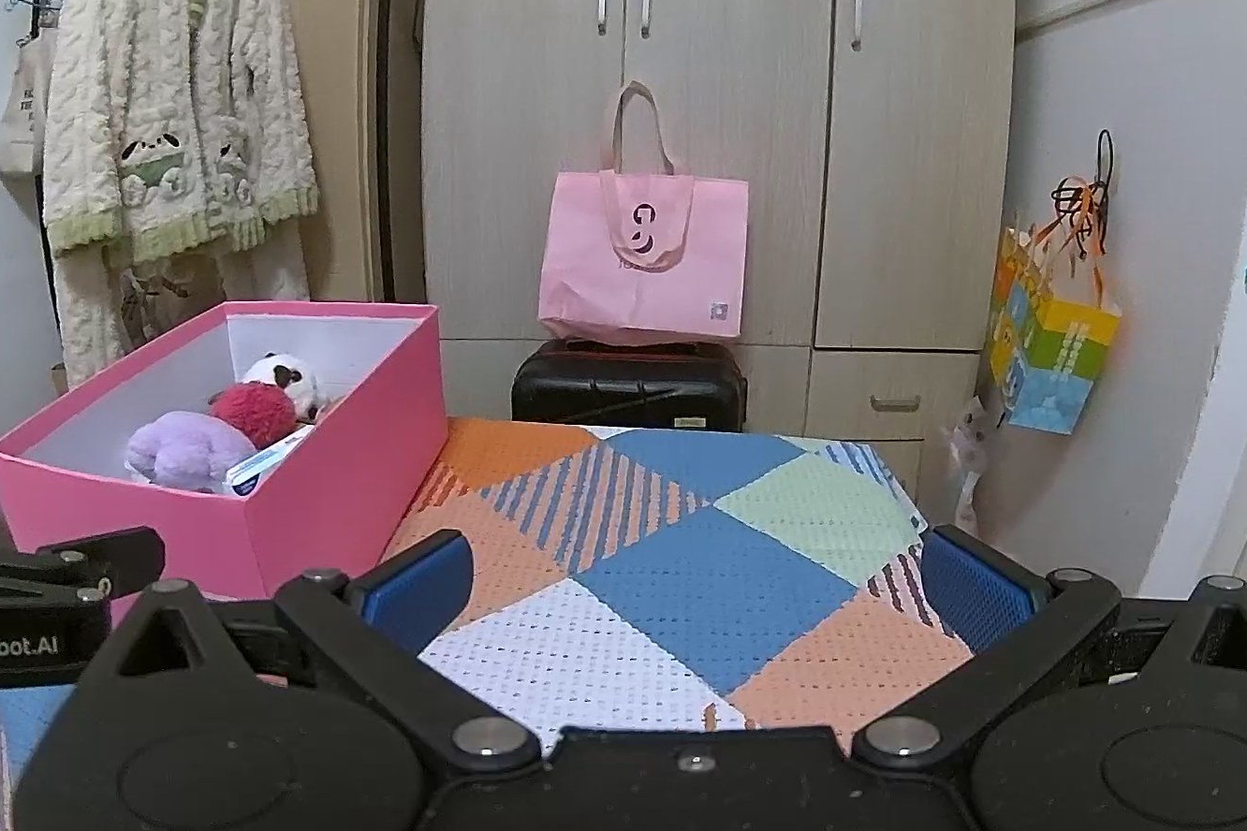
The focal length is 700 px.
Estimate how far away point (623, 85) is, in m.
1.098
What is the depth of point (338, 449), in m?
0.327
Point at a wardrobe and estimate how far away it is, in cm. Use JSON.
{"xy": [725, 10], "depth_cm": 105.9}
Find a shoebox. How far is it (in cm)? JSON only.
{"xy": [315, 478], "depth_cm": 29.8}
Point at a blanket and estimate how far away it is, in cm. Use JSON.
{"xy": [670, 553], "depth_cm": 41.6}
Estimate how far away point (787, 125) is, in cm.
113.4
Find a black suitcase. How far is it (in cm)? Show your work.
Pixel: (628, 385)
Endpoints: (514, 378), (747, 388)
Apparent size = sqrt((747 - 514)^2 + (388 - 378)^2) = 233 px
True size ≈ 36.3 cm
Distance = focal length * true size / apparent size = 700 * 36.3 / 233 = 109.1 cm
